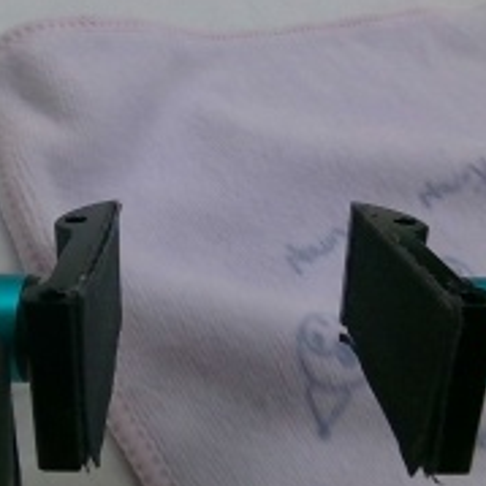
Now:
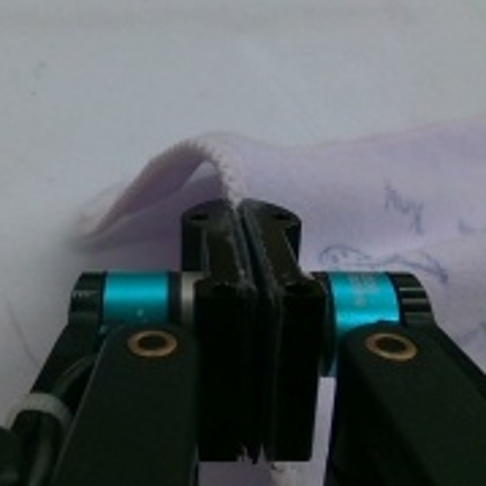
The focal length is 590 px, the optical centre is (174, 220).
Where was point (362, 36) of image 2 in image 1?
out of view
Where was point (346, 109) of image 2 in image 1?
[306, 9]
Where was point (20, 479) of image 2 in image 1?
on the gripper
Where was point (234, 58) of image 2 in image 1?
out of view
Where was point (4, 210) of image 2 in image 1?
out of view
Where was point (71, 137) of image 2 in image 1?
out of view
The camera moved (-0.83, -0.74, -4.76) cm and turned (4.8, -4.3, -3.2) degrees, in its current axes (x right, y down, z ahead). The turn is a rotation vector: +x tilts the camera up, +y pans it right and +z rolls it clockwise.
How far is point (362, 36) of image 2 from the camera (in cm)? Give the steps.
Same point in image 1: out of view, so can't triangulate
Depth ≈ 32.5 cm
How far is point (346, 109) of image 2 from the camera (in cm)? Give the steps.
Same point in image 1: (306, 9)
Lens distortion: small
Without the rotation = (306, 9) rotated by (-4.8, 4.3, 3.2) degrees = (360, 68)
Parallax in y = 68 - 109 = -41 px
Pixels from centre = 68 - 220 = -152 px
Depth = (focal length · move down - pixels from centre · move ahead) / parallax = (590 · (-0.74) - (-152) · (-4.76)) / (-41) = (-436.6 - 723.52) / (-41) = -1160.12 / (-41) = 28.3 cm
